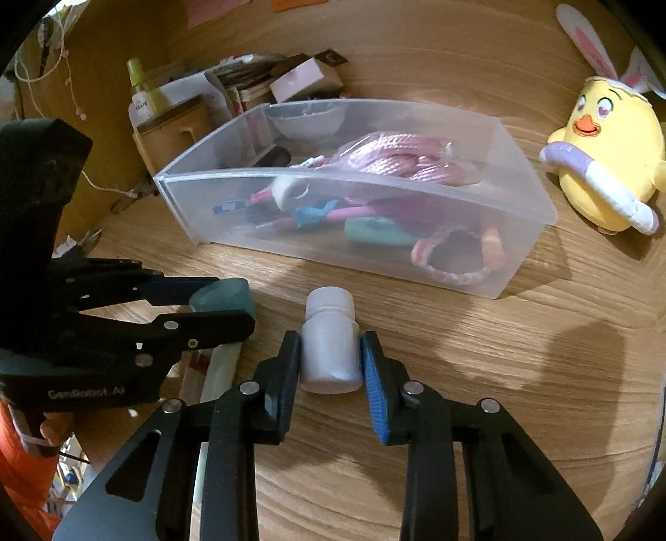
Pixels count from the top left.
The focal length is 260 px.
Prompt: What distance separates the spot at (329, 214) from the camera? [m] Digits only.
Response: 0.137

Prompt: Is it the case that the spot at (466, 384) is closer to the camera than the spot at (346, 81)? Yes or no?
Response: Yes.

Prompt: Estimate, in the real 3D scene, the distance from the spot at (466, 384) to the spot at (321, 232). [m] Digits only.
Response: 0.120

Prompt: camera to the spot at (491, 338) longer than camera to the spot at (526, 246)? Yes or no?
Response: Yes.

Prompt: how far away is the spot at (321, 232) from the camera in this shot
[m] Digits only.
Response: 0.153

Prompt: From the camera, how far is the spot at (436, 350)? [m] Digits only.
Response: 0.129

